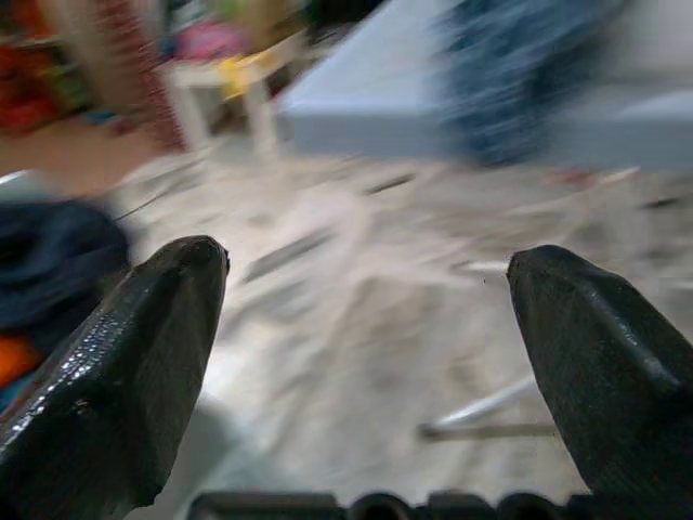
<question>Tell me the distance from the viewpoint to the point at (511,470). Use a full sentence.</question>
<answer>The estimated depth of the point at (511,470) from the camera is 82.1 cm.</answer>
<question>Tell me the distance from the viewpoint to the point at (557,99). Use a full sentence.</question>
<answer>The estimated depth of the point at (557,99) from the camera is 26.3 cm.</answer>
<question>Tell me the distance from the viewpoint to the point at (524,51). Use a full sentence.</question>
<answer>The estimated depth of the point at (524,51) from the camera is 25.7 cm.</answer>
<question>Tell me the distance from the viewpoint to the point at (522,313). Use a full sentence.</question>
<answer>The estimated depth of the point at (522,313) from the camera is 9.8 cm.</answer>
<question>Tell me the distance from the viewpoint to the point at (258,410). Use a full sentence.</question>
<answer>The estimated depth of the point at (258,410) from the camera is 97.8 cm.</answer>
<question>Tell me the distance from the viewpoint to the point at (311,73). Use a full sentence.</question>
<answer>The estimated depth of the point at (311,73) from the camera is 41.3 cm.</answer>
